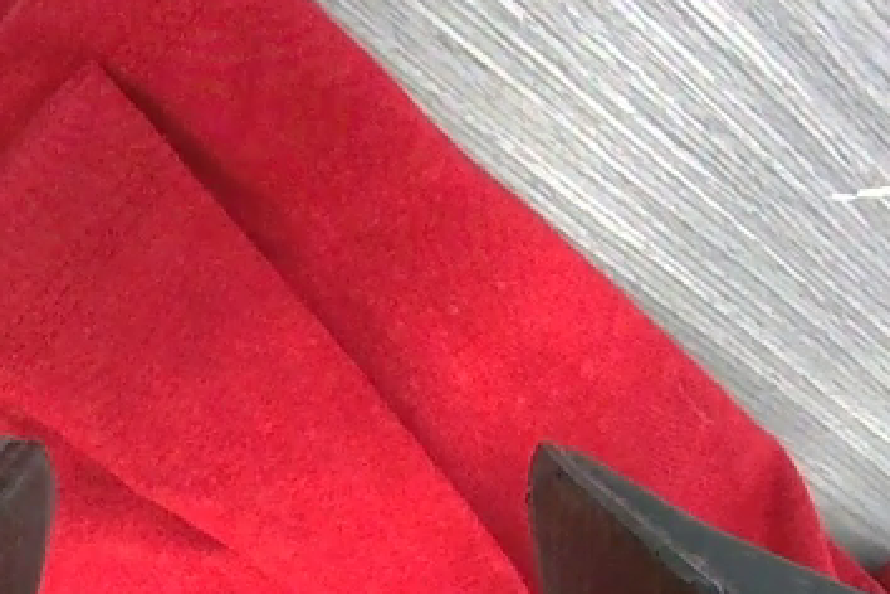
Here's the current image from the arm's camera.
how much further does the gripper need to advance to be level with the red cloth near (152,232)
2.2 in
To grab the red cloth, do I steer left or right?
Left
